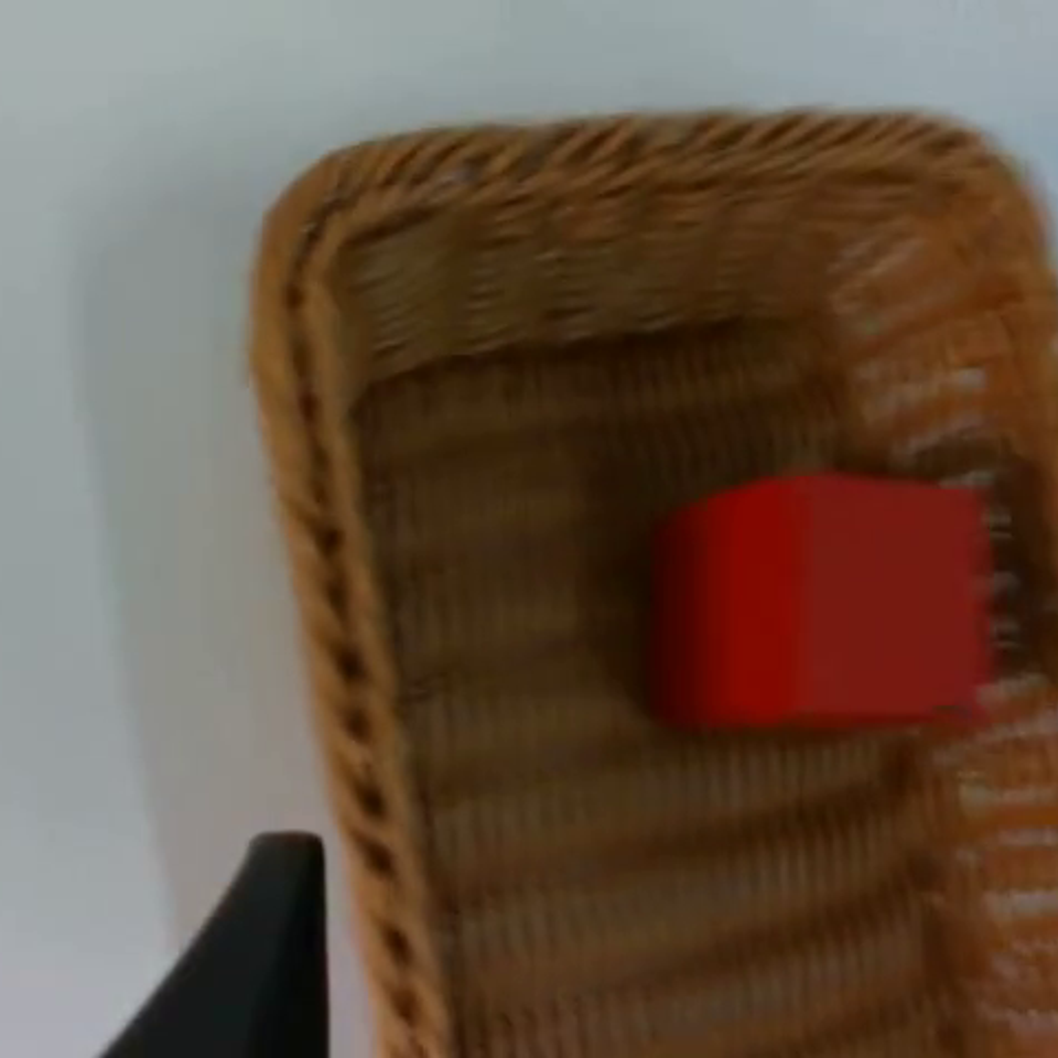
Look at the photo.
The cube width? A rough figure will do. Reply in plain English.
About 5cm.
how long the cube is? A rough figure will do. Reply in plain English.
It comes to about 7cm.
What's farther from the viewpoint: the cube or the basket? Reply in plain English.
The basket, by depth.
